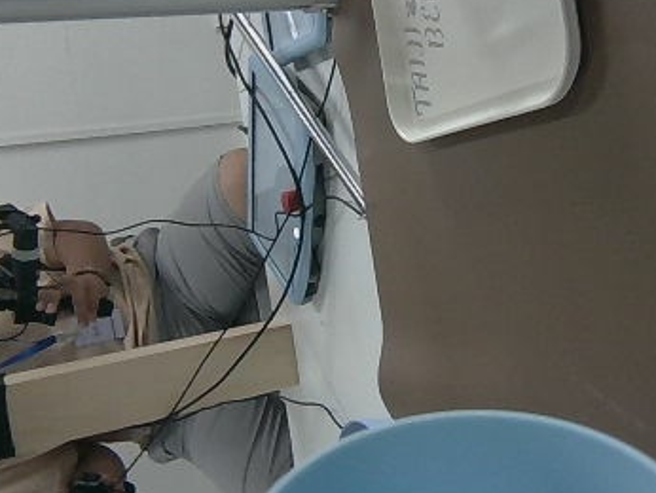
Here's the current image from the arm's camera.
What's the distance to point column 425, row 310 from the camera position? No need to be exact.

0.66 meters

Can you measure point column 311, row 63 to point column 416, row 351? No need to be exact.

0.49 meters

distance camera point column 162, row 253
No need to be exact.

1.66 meters

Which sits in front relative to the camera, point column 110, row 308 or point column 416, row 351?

point column 416, row 351

